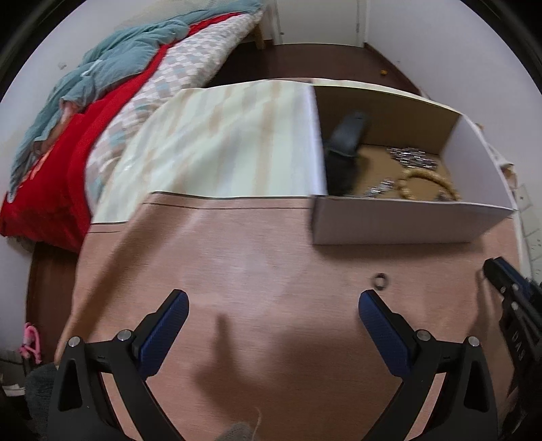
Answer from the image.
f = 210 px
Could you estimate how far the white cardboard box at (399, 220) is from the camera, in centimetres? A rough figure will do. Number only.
11
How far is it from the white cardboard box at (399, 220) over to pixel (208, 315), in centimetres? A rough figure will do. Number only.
15
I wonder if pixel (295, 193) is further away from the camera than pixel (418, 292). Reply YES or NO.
YES
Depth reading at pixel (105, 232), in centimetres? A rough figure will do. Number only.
19
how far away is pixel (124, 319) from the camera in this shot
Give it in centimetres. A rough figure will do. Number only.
15
